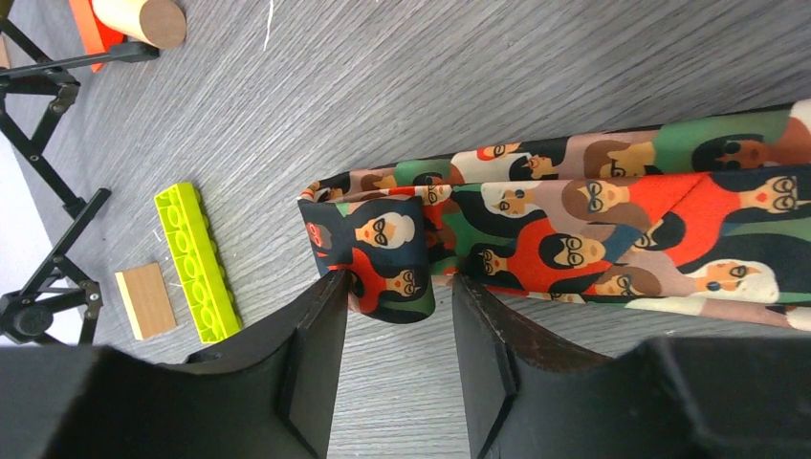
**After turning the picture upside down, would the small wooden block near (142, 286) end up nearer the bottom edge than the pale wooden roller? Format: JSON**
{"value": "no"}

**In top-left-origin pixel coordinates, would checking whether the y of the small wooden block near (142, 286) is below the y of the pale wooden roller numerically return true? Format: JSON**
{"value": "no"}

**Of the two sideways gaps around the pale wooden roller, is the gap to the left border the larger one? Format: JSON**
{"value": "no"}

